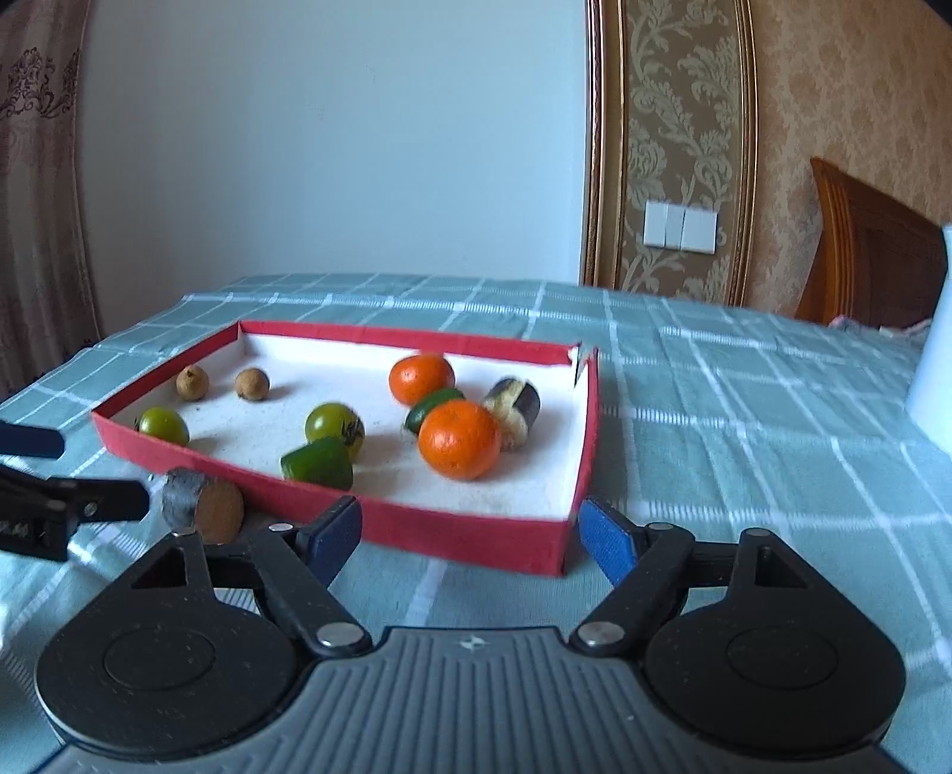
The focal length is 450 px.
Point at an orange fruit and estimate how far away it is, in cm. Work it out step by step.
Pixel: (461, 439)
Edge pixels: (431, 410), (489, 468)
Apparent size = sqrt((489 - 431)^2 + (468 - 410)^2) = 82 px
Physical size: about 4.3 cm
Distance = focal length * physical size / apparent size = 450 * 4.3 / 82 = 23.6 cm
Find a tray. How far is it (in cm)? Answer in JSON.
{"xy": [510, 520], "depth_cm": 16.6}
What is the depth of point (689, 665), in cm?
4.6
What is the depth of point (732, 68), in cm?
63.5
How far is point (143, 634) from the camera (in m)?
0.04
